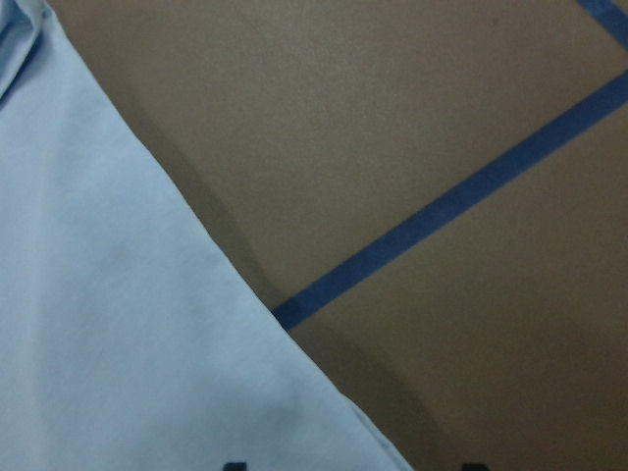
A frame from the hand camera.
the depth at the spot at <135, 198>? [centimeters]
About 19 centimeters.
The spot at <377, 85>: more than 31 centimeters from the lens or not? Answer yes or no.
No.
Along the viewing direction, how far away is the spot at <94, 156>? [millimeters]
Its depth is about 201 millimeters.
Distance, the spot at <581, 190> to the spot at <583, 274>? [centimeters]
Roughly 3 centimeters in a straight line.
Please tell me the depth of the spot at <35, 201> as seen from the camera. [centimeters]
Around 20 centimeters.
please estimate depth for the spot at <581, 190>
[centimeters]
Roughly 16 centimeters from the viewpoint.
